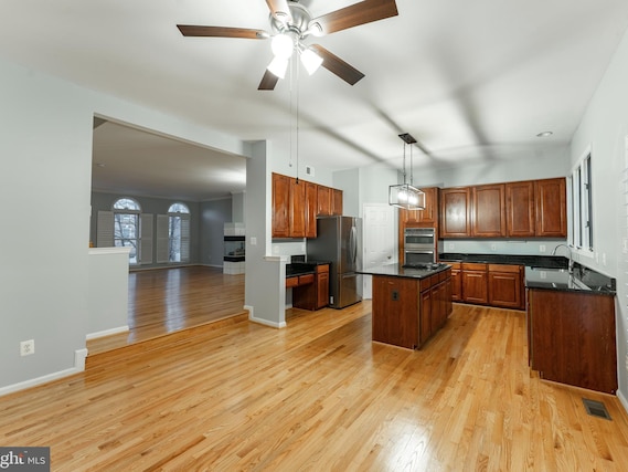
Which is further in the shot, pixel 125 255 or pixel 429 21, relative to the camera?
pixel 125 255

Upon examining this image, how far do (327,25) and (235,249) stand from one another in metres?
8.52

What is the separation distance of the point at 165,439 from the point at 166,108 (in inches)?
129

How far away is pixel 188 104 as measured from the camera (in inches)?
130

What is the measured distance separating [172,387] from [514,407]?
2.85 metres

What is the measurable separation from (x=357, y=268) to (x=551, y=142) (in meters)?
3.79

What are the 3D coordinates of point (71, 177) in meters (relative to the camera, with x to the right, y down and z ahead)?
(-2.34, -0.56, 2.90)

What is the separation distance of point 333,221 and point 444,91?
9.49 ft

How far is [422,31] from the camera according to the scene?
2.03m

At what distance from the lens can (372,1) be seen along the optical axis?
1367 millimetres

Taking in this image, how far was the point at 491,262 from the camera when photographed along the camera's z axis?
5218 mm

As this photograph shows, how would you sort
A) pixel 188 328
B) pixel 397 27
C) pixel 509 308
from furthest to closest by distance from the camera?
pixel 509 308
pixel 188 328
pixel 397 27

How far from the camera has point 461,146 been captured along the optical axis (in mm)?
4580

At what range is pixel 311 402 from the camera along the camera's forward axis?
2.31 m

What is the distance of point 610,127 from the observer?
2.36 m

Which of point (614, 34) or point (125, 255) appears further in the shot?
point (125, 255)

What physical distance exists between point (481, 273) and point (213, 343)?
15.5ft

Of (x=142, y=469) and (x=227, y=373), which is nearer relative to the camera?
(x=142, y=469)

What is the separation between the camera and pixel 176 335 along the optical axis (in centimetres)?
366

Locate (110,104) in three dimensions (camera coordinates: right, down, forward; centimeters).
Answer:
(-215, -140, 316)

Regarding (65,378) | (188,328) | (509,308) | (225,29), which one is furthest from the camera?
(509,308)

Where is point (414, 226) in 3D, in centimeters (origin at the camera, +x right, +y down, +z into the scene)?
(217, -21, 610)

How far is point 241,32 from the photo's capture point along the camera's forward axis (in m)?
1.70
